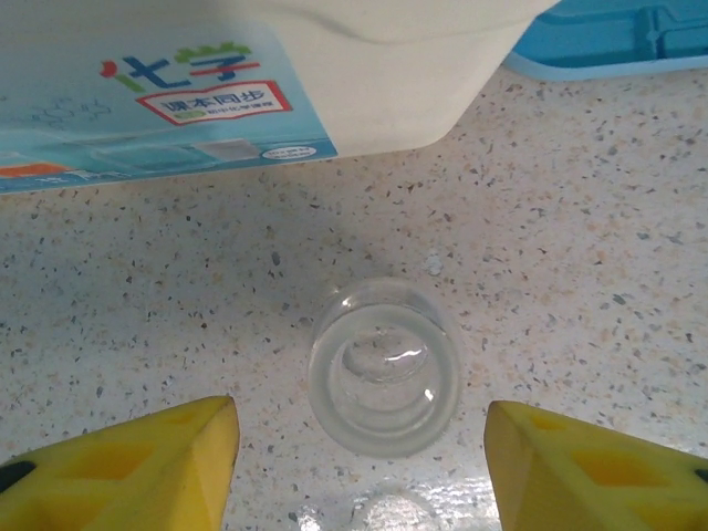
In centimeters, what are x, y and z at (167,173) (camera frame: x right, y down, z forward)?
(-7.5, -3.7, 17.2)

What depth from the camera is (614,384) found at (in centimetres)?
16.4

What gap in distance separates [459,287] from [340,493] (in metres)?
0.096

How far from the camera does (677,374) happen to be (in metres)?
0.163

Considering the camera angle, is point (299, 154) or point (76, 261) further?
point (76, 261)

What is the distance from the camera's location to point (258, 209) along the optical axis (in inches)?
7.01

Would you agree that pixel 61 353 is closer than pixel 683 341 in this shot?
No

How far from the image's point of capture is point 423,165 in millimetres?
173

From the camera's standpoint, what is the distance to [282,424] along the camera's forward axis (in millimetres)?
175

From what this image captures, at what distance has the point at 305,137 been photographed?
5.47 inches

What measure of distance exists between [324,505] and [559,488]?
13.6 cm

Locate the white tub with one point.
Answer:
(365, 90)

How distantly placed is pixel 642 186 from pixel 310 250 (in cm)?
13.3

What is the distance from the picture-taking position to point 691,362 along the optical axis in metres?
0.162

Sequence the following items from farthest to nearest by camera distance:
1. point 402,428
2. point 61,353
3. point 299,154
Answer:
point 61,353, point 299,154, point 402,428

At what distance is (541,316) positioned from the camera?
0.168 m

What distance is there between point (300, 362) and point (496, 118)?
0.411ft

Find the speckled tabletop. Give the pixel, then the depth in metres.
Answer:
(620, 221), 0.166 metres

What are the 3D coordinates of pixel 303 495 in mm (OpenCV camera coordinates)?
(-20, 93, 173)
